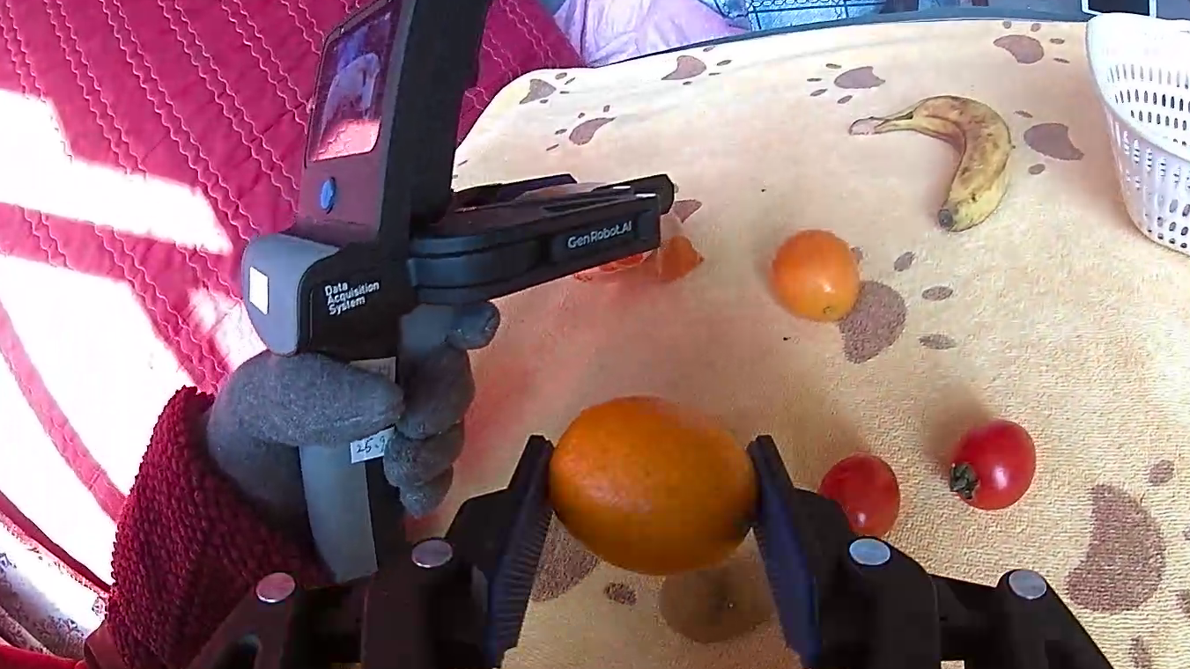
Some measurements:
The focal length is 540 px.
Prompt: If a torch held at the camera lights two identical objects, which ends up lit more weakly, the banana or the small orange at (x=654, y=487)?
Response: the banana

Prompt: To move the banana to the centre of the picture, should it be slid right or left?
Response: left

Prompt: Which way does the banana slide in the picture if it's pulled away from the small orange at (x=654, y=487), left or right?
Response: right

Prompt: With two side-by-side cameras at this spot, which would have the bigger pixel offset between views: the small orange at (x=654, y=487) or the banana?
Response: the small orange

